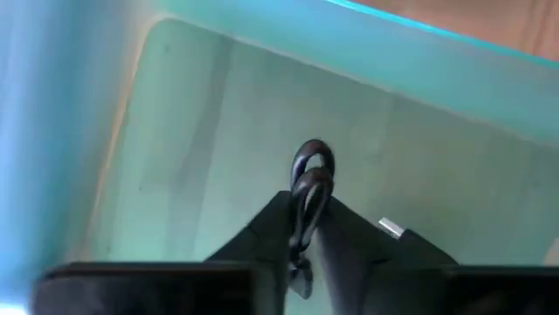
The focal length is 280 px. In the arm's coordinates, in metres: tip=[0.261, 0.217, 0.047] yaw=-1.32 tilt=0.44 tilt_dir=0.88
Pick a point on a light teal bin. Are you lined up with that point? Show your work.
Light teal bin: at (428, 103)
Where the gripper would land: (307, 209)
Gap right in the image ≈ 0.052 m
Gap up in the image ≈ 0.046 m
Image right, in the arm's axes = (cos(yaw), sin(yaw)) = (cos(-1.32), sin(-1.32)) = (0.248, -0.969)
Image up, in the arm's axes = (-sin(yaw), cos(yaw)) = (0.969, 0.248)
Move = gap right × image right + gap up × image up = 0.052 × (0.248, -0.969) + 0.046 × (0.969, 0.248) = (0.057, -0.039) m
Target = tip + move = (0.261, 0.217) + (0.057, -0.039) = (0.318, 0.178) m
Distance to move = √(0.057² + (-0.039)²) = 0.069 m
Lined up (within 0.02 m)? 0.069 ≥ 0.02, so no
